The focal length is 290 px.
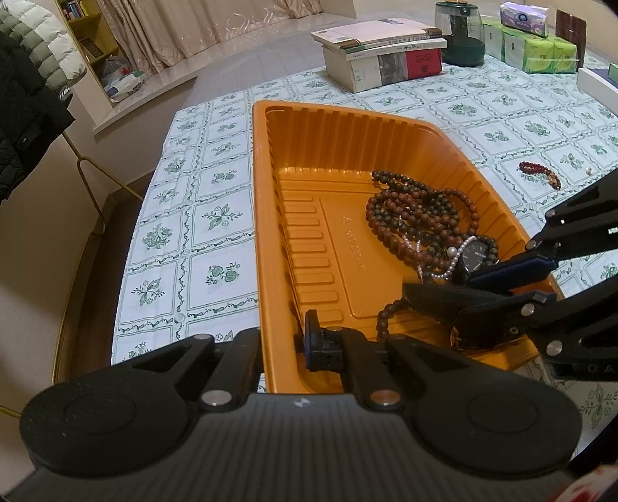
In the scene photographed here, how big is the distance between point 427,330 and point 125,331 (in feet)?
0.991

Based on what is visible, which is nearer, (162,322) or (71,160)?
(162,322)

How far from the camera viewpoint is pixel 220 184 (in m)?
0.392

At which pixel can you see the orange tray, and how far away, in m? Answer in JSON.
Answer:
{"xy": [309, 147], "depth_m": 0.279}

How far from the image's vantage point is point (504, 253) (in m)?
0.195

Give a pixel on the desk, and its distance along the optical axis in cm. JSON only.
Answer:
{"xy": [216, 216], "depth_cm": 35.0}

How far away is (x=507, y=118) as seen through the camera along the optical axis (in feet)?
1.127

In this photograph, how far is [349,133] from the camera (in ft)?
0.910

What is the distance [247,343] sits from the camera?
0.090 m

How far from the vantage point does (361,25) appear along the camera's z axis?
49.5 centimetres

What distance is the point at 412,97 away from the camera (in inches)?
17.03

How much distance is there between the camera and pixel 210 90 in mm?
699

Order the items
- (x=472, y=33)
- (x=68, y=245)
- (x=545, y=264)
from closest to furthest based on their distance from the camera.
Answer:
(x=545, y=264)
(x=472, y=33)
(x=68, y=245)

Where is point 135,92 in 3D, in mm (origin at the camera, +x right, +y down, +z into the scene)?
(-1020, -929, 1358)

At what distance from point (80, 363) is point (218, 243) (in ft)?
3.728

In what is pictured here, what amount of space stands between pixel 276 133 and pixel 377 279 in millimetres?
164

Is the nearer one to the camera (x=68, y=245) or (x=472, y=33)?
(x=472, y=33)

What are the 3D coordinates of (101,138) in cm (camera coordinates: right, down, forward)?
(-109.4, -57.9, 120.9)

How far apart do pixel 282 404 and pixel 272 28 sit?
1.934 metres
